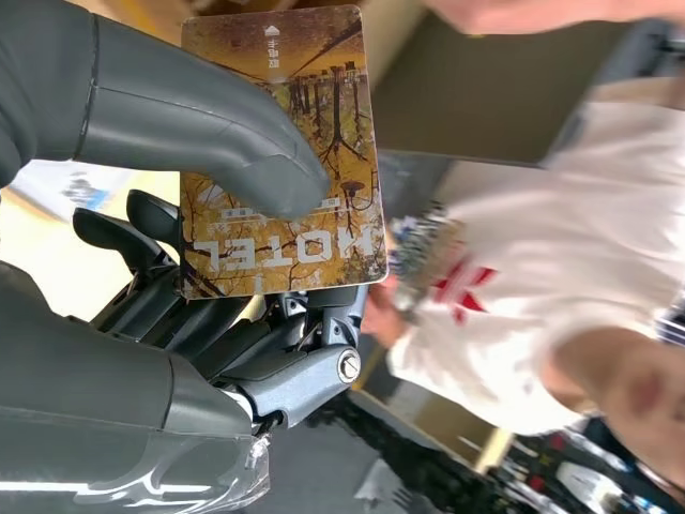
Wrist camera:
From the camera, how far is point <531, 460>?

Around 377.0 centimetres

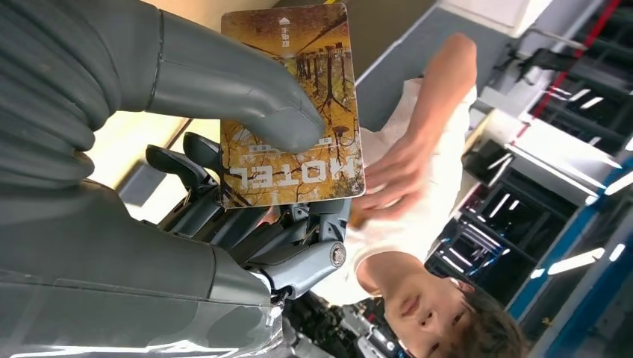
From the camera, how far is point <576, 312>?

Around 309.4 centimetres

